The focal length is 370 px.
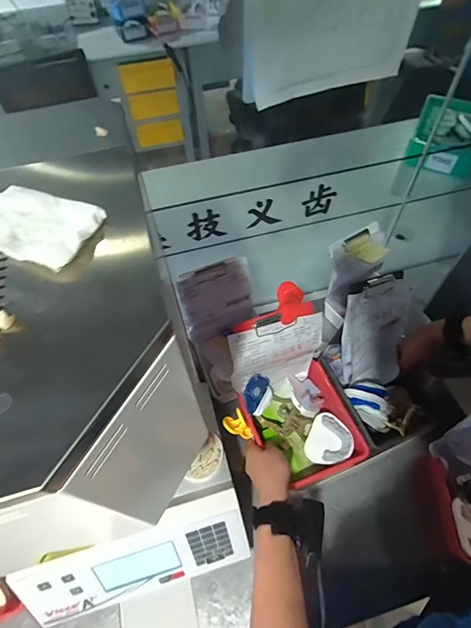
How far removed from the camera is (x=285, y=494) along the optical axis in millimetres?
480

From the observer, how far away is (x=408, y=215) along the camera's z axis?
3.294 feet

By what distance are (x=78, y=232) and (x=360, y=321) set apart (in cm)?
46.5

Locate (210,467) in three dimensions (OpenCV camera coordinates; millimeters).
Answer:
(-40, 242, 581)

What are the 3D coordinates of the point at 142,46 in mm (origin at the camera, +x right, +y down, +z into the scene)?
(-499, -1439, 1985)

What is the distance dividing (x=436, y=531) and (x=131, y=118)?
2408 millimetres

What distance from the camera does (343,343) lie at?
23.56 inches

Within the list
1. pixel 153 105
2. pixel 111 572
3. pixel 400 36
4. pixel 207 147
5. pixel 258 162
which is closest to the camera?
pixel 400 36

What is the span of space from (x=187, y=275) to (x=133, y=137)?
1978mm

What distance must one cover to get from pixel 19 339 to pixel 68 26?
269.0 centimetres

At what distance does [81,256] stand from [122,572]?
0.517 metres

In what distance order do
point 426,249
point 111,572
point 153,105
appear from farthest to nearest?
point 153,105, point 426,249, point 111,572

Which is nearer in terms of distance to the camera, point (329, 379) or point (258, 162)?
point (329, 379)

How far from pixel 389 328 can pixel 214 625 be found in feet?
1.832

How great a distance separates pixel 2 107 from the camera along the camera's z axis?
1.915m

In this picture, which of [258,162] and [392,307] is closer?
[392,307]

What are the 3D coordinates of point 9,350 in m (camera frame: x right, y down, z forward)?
(-0.123, 0.020, 0.200)

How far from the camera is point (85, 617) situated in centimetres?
57.6

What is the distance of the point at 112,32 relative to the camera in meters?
1.976

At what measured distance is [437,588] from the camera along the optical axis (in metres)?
0.573

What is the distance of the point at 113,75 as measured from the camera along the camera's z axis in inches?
77.05

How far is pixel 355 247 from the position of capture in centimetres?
74.8

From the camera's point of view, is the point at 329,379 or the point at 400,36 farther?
the point at 329,379
